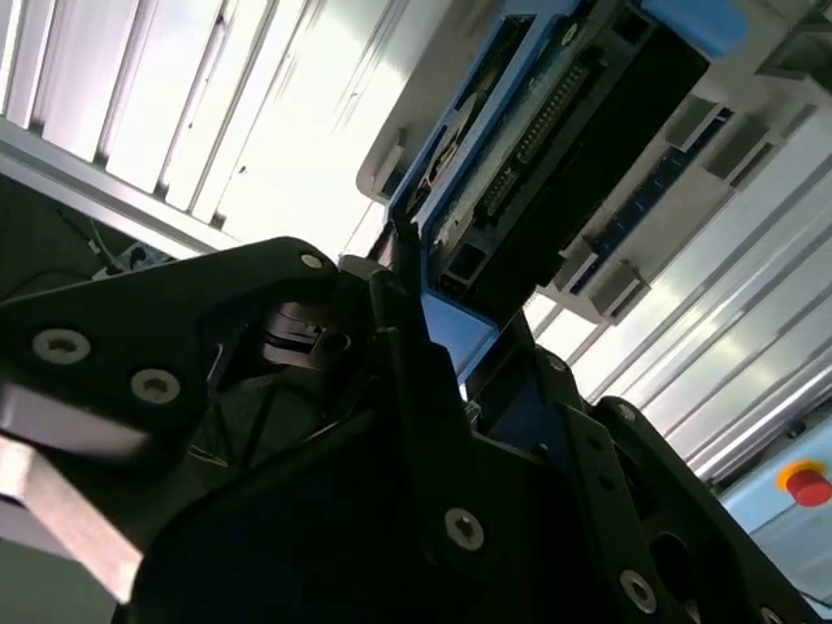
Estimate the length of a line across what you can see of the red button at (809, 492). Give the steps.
Real size: about 2.8 cm
Endpoints: (809, 469), (809, 506)
Size in pixels = 506 - 469 = 37 px
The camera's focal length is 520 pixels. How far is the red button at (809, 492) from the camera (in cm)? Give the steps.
Depth = focal length * real size / size in pixels = 520 * 2.8 / 37 = 39.4 cm
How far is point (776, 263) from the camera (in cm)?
35.9
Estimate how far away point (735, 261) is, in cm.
36.0
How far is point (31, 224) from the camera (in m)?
1.208
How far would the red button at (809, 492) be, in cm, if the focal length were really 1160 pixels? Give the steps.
Depth = focal length * real size / size in pixels = 1160 * 2.8 / 37 = 87.8 cm
